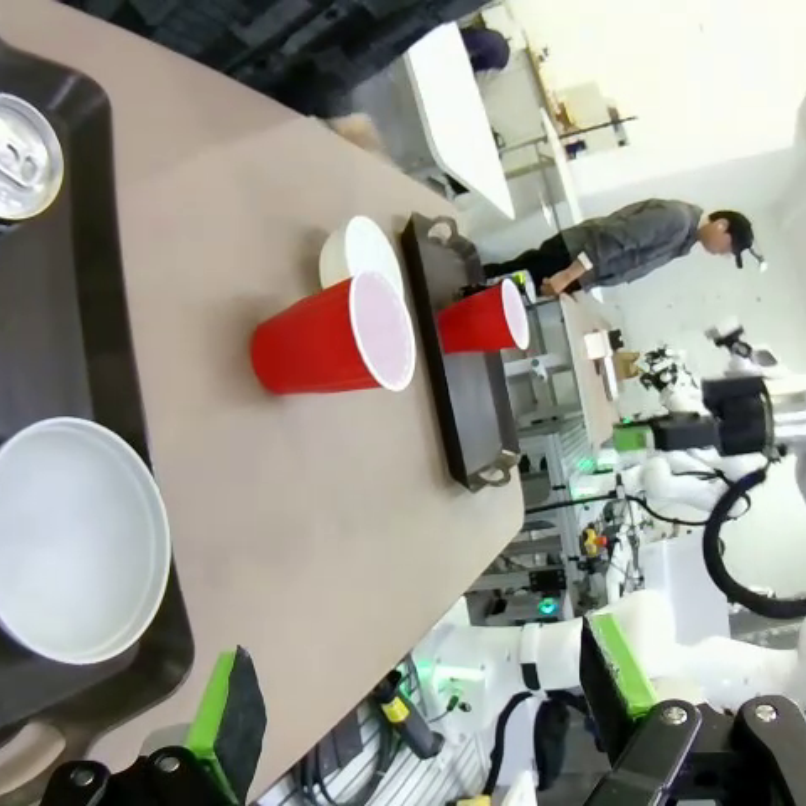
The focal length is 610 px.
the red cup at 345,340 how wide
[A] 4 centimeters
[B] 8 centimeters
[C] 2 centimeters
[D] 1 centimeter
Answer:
B
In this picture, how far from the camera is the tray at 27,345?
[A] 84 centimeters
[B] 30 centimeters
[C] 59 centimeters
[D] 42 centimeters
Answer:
B
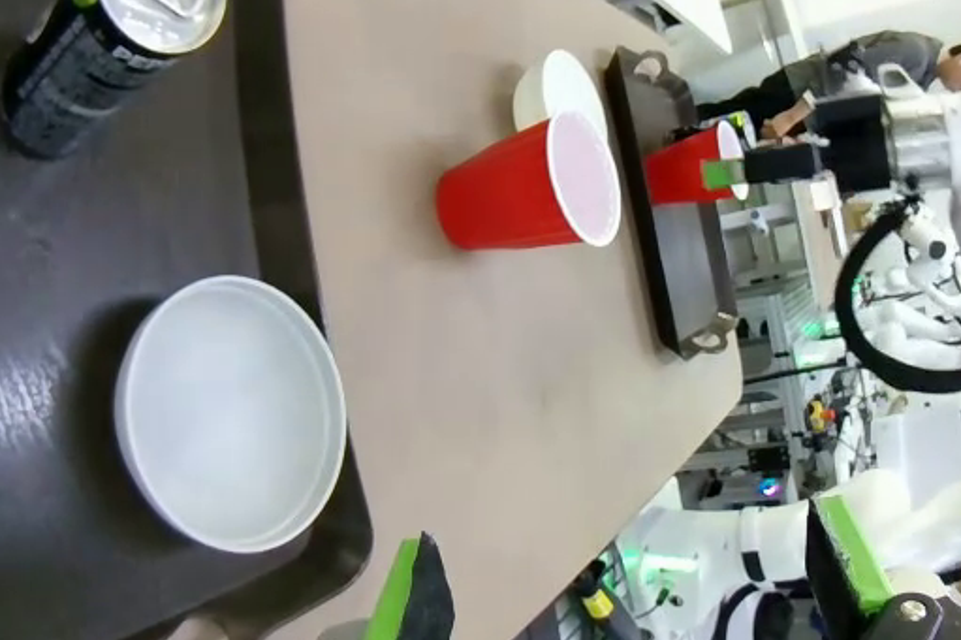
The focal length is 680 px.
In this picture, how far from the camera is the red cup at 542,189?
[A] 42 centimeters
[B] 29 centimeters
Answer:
A
